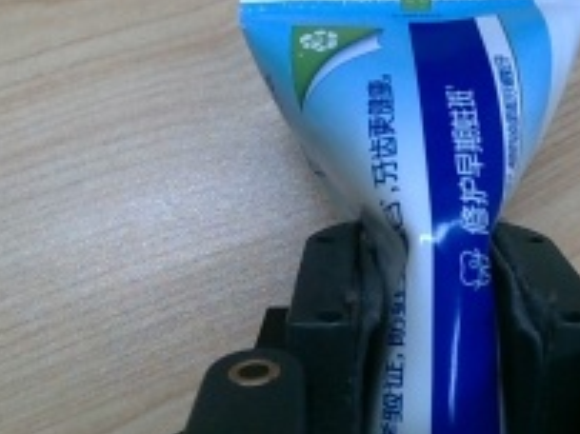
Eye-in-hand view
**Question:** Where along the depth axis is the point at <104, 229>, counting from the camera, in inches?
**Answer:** Depth: 5.2 in.

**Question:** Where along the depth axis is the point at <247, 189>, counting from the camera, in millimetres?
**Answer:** About 130 mm.

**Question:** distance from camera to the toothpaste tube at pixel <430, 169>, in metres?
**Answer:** The depth is 0.080 m.

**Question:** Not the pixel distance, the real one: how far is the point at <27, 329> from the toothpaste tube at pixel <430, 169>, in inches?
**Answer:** Around 3.5 in.

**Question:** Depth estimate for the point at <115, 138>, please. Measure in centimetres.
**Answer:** Depth: 13.6 cm.

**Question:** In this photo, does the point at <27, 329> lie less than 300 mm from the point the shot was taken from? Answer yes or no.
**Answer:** Yes.

